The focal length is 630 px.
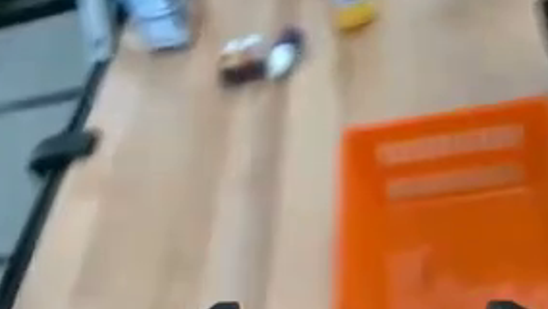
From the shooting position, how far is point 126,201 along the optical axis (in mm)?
456

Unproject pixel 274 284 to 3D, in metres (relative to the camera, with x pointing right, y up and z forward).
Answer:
(0.001, -0.077, 0.361)

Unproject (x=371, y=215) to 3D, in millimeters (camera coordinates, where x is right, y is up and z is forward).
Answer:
(55, -35, 350)

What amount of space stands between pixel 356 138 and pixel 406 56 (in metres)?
0.15

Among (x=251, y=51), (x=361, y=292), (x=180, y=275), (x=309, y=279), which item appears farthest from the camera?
(x=251, y=51)

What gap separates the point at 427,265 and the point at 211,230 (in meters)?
0.14

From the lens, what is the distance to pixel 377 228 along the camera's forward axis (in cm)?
35.1

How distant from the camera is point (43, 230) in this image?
18.24 inches

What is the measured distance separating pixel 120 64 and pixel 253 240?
0.905ft

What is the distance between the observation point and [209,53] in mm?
558

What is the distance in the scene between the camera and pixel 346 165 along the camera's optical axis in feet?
1.08

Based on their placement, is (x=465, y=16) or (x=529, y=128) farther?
(x=465, y=16)

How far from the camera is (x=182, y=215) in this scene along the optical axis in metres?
0.43

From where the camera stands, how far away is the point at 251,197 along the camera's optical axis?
0.42 metres

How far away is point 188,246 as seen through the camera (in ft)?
1.33

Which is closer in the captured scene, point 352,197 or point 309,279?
point 352,197

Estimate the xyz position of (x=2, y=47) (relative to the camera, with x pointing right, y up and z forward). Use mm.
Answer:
(-1139, 443, 2728)

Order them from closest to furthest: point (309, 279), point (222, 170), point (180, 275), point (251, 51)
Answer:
point (309, 279)
point (180, 275)
point (222, 170)
point (251, 51)

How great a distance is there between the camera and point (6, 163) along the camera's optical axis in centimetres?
210.4

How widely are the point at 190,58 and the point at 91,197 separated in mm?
159

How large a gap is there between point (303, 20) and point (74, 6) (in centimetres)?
29.2

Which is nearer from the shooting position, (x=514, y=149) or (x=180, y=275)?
(x=514, y=149)

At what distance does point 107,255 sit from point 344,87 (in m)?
0.21
